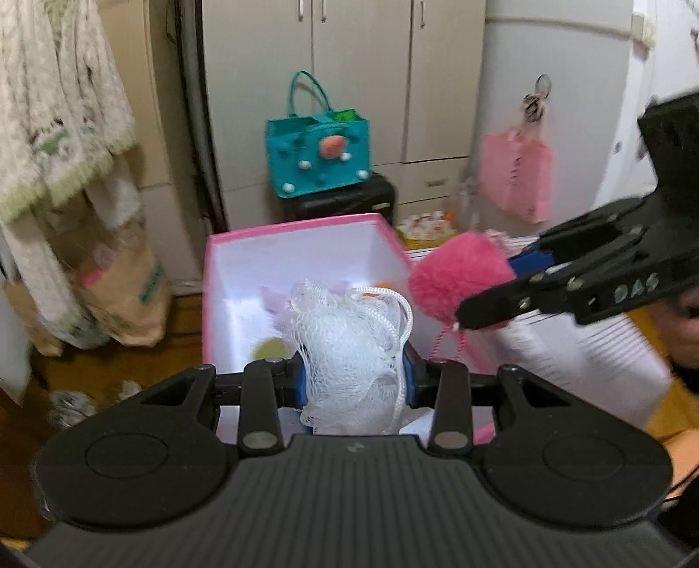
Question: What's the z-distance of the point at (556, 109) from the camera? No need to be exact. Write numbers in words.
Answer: Eighty-two centimetres

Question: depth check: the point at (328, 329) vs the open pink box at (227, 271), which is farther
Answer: The open pink box at (227, 271)

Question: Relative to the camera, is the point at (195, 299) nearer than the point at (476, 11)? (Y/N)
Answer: N

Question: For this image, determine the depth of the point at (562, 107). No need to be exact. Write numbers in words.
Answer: Seventy-nine centimetres

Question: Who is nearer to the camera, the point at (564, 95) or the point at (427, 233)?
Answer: The point at (564, 95)

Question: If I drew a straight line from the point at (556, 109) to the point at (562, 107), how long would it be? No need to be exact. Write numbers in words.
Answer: Three centimetres

